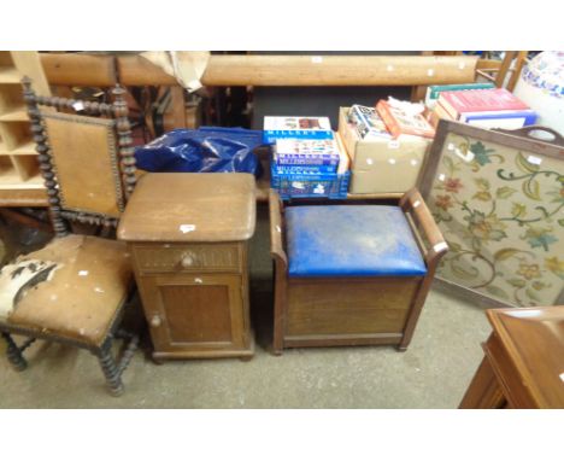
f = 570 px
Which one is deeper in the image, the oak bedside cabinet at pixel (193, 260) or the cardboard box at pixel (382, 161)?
the cardboard box
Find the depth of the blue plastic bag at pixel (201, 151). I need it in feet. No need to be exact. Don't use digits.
eight feet
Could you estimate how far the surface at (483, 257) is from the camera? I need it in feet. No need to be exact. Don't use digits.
eight feet
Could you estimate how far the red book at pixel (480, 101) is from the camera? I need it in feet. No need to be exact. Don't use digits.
seven feet
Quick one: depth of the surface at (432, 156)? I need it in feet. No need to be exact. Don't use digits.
seven feet
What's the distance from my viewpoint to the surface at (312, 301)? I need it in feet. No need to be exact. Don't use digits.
seven feet
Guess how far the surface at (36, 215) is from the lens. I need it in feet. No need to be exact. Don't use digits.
nine feet
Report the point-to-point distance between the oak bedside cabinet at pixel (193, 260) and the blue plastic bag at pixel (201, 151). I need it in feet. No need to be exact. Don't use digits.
two feet
